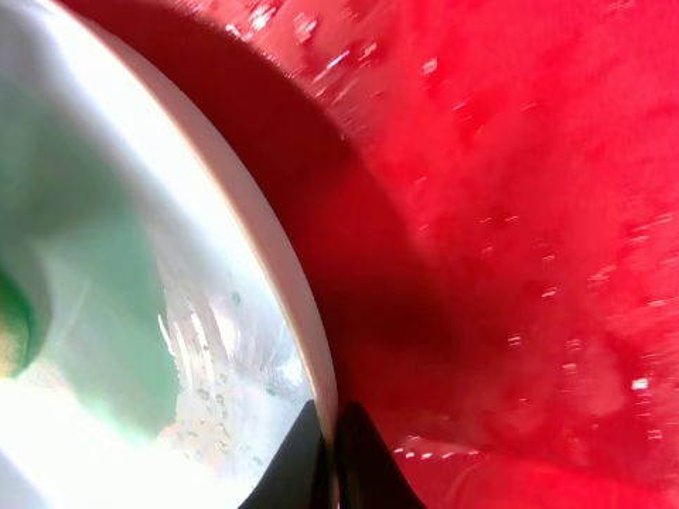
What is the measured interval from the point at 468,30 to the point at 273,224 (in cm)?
4.8

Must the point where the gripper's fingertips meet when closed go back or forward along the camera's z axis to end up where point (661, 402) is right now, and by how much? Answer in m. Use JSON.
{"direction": "back", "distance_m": 0.021}

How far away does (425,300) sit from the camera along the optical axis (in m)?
0.086

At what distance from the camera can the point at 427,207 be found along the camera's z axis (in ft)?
0.261

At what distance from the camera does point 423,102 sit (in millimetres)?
74

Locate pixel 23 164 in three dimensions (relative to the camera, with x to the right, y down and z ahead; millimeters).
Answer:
(-80, -23, 114)

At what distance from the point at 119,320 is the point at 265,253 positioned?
0.056 metres

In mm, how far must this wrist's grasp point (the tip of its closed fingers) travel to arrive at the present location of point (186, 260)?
47

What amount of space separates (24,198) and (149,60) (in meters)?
0.055

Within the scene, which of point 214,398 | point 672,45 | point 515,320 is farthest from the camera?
point 214,398

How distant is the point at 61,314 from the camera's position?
0.126 m

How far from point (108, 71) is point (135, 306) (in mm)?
55

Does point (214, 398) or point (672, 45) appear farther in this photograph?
point (214, 398)

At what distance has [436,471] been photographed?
0.097m

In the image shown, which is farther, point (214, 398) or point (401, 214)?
point (214, 398)

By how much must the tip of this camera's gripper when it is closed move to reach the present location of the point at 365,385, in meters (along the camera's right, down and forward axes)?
(0.007, -0.007, 0.002)

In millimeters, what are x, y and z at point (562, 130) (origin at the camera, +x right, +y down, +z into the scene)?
(33, -18, 67)

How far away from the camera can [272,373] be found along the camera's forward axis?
0.100m

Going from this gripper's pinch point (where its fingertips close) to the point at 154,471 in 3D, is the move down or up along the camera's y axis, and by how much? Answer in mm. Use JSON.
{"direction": "down", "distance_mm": 27}

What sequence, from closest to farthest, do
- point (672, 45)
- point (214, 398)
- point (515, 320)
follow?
point (672, 45) → point (515, 320) → point (214, 398)

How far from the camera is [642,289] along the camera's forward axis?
0.070 metres

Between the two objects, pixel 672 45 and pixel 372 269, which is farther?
pixel 372 269

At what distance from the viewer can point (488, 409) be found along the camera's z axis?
87 mm

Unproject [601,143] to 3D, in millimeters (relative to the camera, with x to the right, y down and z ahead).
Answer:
(38, -16, 66)

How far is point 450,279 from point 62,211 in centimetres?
9.6

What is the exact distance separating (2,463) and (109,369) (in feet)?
0.267

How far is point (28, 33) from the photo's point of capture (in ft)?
0.324
